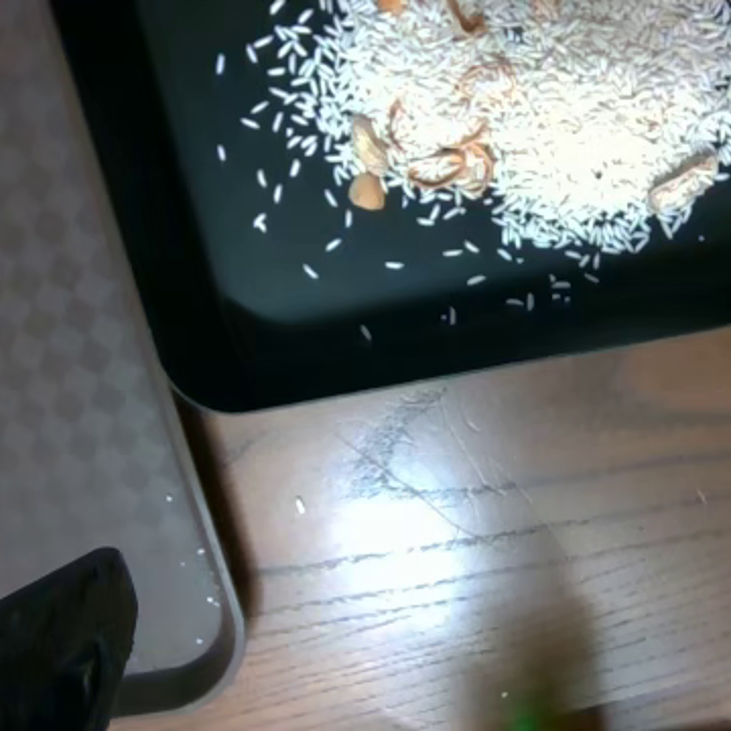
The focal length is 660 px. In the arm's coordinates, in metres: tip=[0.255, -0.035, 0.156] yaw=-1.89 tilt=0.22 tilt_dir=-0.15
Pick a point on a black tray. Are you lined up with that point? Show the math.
Black tray: pixel (262, 346)
Where the gripper would land: (461, 379)
Offset right in the image ≈ -0.080 m
Offset up in the image ≈ 0.005 m
Image right, in the arm's axes = (cos(yaw), sin(yaw)) = (cos(-1.89), sin(-1.89)) = (-0.314, -0.949)
Image up, in the arm's axes = (-sin(yaw), cos(yaw)) = (0.949, -0.314)
Move = offset right × image right + offset up × image up = -0.080 × (-0.314, -0.949) + 0.005 × (0.949, -0.314) = (0.030, 0.074) m
Goal = tip + move = (0.255, -0.035) + (0.030, 0.074) = (0.285, 0.039) m
Length of the move = √(0.030² + 0.074²) = 0.080 m
Lined up (within 0.02 m)? 0.080 ≥ 0.02, so no
